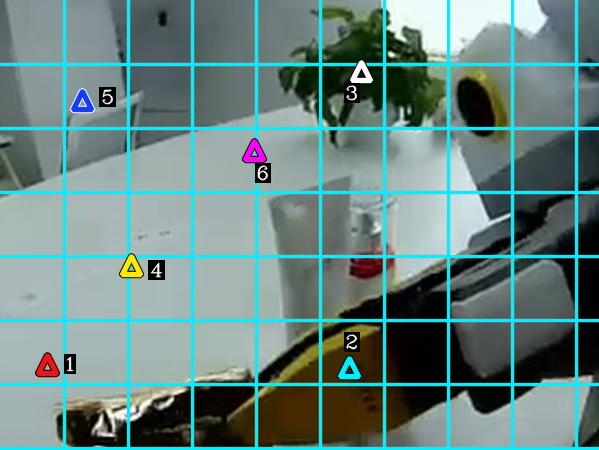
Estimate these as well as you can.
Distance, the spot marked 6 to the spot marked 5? Close to 214.3 cm.
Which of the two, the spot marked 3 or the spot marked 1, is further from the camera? Looks like the spot marked 3.
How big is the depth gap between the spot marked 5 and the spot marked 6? 160.4 cm farther.
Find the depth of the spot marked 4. 59.0 cm.
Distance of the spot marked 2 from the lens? It's about 11.7 cm away.
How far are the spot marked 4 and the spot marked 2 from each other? The distance is about 52.9 cm.
